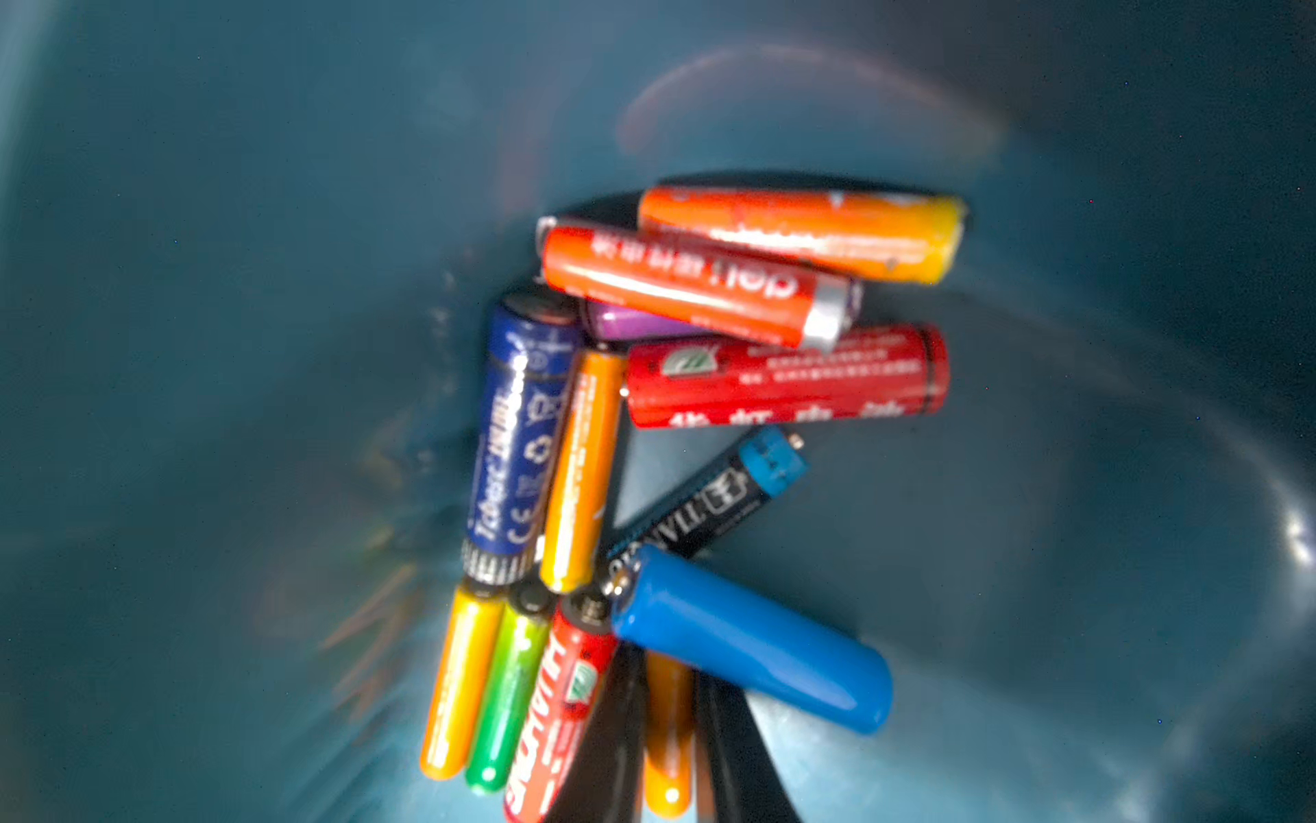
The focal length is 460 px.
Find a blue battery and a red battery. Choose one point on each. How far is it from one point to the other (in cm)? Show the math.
Blue battery: at (683, 612), depth ≈ 7.5 cm
Red battery: at (706, 381), depth ≈ 6.9 cm
Difference across the image ≈ 3.5 cm
Depth difference = 7.5 − 6.9 = 0.6 cm
Straight-line distance = √(difference across the image² + depth difference²) = √(3.5² + 0.6²) = 3.6 cm
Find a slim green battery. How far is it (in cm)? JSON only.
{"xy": [528, 612], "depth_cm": 8.9}
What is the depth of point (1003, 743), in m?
0.084
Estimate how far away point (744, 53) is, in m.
0.062
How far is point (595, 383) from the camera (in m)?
0.075
